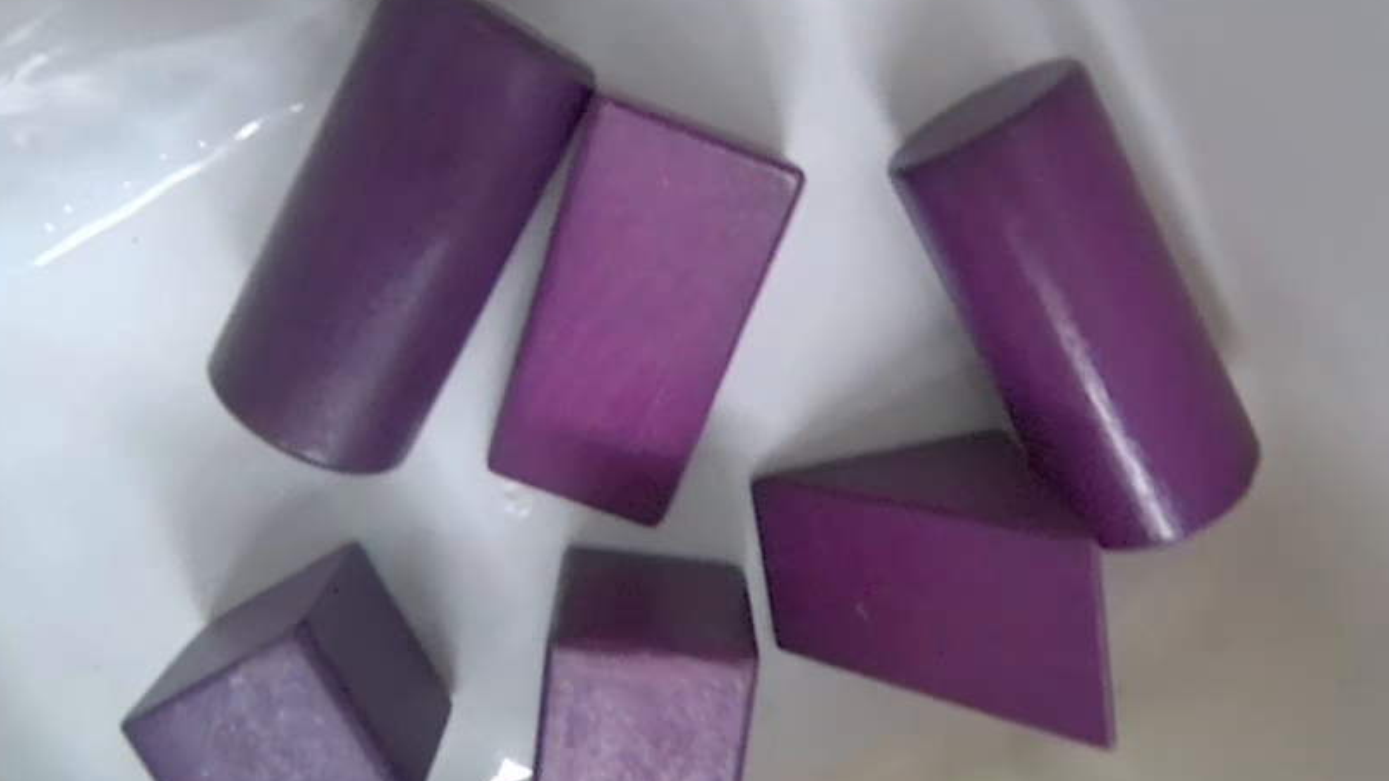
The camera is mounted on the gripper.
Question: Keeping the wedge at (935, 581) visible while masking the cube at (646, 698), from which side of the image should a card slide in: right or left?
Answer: left

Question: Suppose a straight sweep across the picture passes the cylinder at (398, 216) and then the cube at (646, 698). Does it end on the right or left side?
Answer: right

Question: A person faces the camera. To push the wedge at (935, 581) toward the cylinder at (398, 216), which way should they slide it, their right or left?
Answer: right

